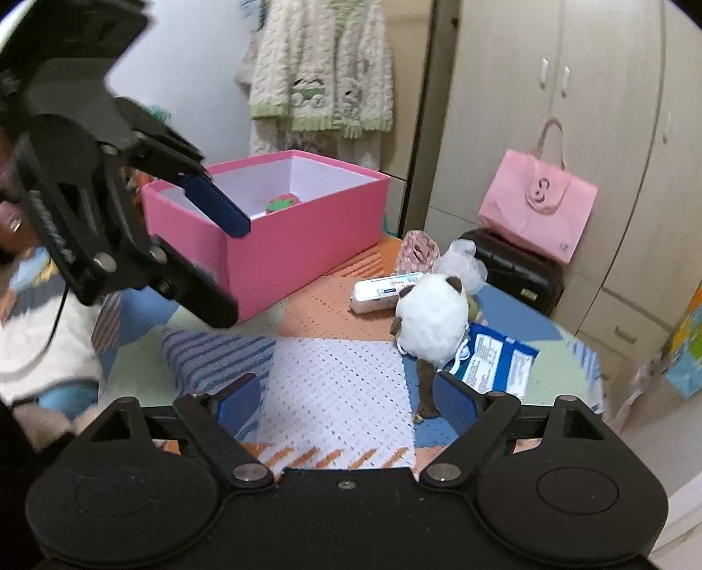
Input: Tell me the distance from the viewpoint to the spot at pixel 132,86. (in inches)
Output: approx. 37.2 in
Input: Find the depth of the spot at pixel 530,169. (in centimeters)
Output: approx. 79.8 cm
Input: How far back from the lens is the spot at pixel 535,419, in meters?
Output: approx. 0.075 m
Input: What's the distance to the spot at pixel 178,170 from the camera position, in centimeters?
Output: approx. 17.0 cm
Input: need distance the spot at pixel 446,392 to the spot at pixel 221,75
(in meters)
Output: approx. 1.689 m
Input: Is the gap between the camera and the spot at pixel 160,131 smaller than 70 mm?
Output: no
